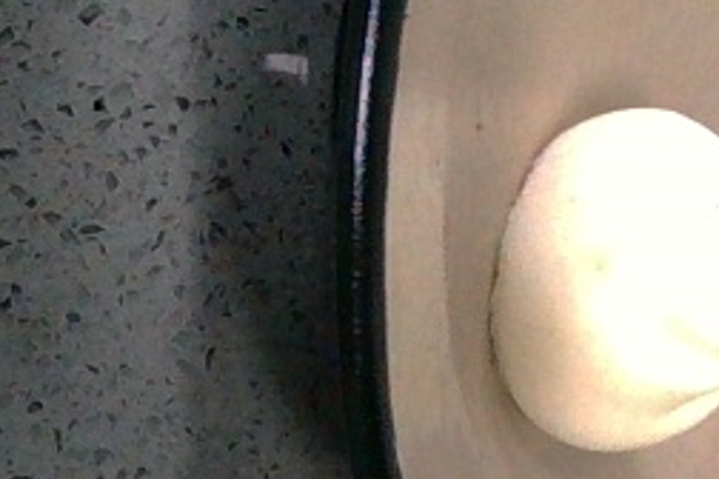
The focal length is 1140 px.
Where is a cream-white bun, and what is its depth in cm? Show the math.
Location: (640, 292)
Opposite edges: (634, 109), (634, 449)
Size in the image = 449 - 109 = 340 px
True size: about 5.5 cm
Depth = focal length * true size / size in the image = 1140 * 5.5 / 340 = 18.4 cm
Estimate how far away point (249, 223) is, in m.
0.170
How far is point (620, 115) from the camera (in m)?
0.186
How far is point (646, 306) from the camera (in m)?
0.173
